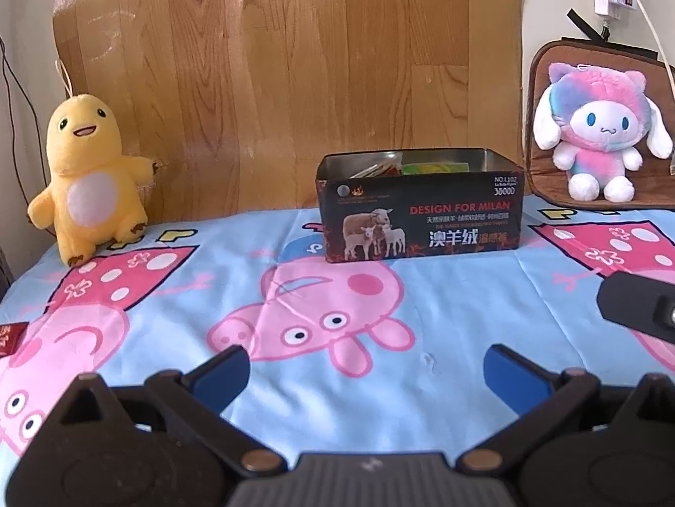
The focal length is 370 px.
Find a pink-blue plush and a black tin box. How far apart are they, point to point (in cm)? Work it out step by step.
Pink-blue plush: at (596, 127), depth ≈ 41.0 cm
Black tin box: at (422, 208), depth ≈ 33.9 cm
Difference across the image ≈ 28.5 cm
Depth difference = 41.0 - 33.9 = 7.1 cm
Distance = √(difference across the image² + depth difference²) = √(28.5² + 7.1²) = 29.4 cm
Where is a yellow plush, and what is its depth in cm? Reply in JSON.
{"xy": [90, 177], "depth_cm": 36.3}
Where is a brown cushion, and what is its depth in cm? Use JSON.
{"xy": [664, 177], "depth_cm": 54.1}
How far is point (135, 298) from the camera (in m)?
0.32
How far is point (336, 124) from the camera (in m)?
0.52
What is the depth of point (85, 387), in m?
0.07
